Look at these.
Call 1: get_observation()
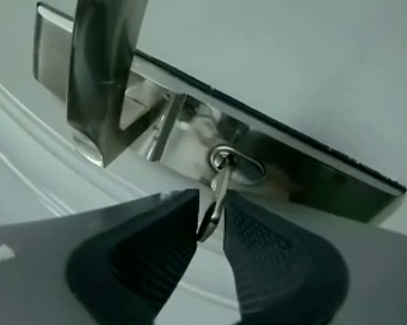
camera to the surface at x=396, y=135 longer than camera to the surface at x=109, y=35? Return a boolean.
true

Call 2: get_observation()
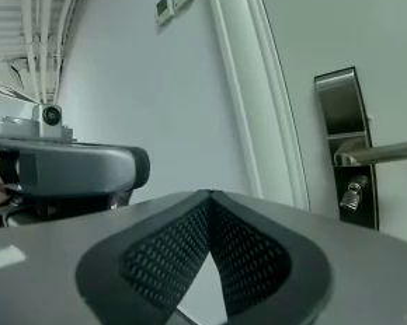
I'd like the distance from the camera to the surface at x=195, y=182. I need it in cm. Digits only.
67.7

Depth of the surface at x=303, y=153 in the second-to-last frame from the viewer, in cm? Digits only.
13.2

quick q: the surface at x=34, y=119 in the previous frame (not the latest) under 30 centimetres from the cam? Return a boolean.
true

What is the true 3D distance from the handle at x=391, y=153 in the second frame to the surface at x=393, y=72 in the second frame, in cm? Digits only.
12.1

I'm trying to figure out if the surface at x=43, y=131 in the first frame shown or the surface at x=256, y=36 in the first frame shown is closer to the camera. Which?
surface at x=256, y=36 in the first frame shown

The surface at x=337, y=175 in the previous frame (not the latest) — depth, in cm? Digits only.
13.6

